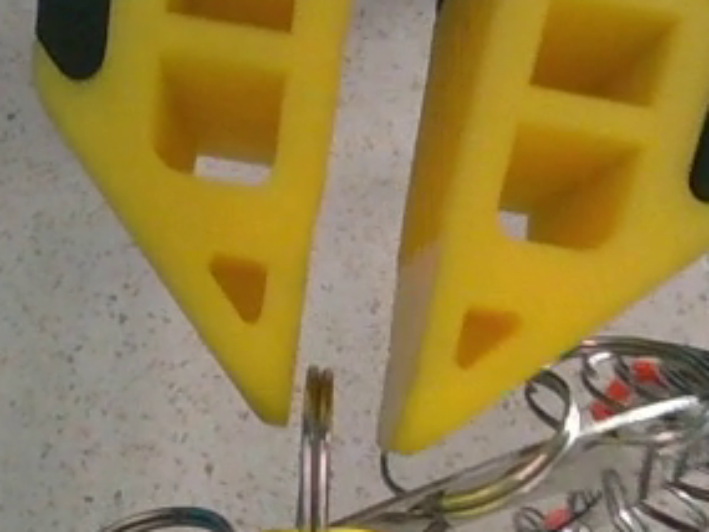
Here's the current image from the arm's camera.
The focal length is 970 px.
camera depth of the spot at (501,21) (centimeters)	7.9
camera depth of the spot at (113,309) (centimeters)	39.1
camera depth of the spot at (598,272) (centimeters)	8.4
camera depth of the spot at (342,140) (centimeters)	40.2
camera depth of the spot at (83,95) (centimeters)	7.9
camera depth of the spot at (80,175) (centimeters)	41.0
